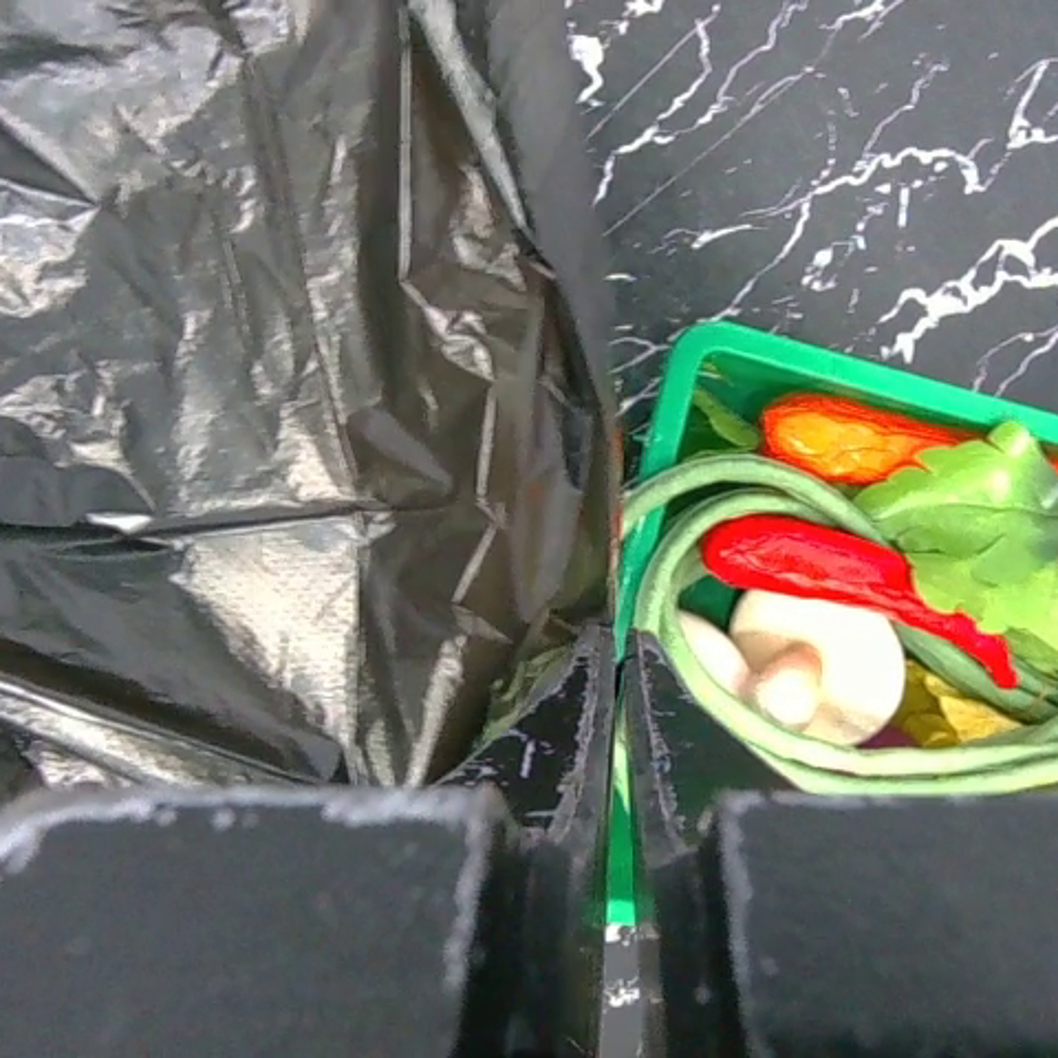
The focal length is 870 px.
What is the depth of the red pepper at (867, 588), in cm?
37.5
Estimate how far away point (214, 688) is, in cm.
11.7
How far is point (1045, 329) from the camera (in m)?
0.416
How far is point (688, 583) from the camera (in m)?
0.373
